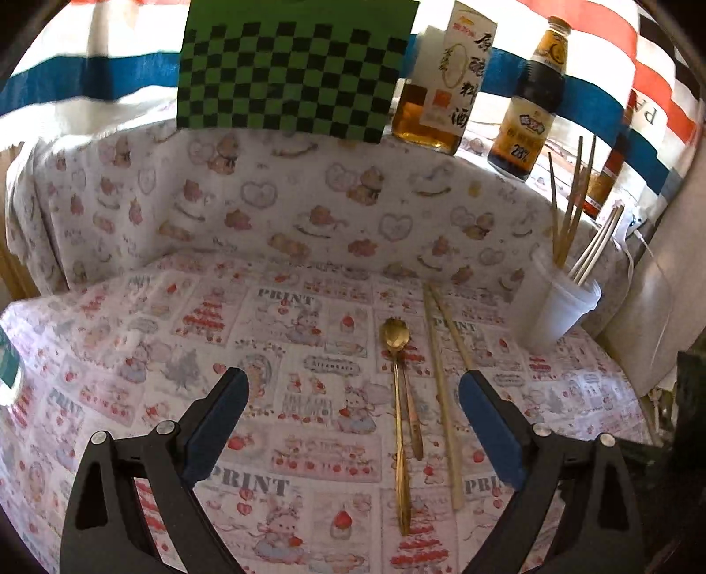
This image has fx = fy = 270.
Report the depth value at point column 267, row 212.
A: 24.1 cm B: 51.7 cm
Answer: A
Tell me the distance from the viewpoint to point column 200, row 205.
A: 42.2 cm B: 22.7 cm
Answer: B
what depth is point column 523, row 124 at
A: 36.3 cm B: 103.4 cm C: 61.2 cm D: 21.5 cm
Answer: D
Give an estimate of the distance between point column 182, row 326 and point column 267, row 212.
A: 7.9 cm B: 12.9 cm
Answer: B
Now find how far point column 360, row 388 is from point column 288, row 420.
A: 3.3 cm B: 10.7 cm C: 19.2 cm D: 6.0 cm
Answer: D
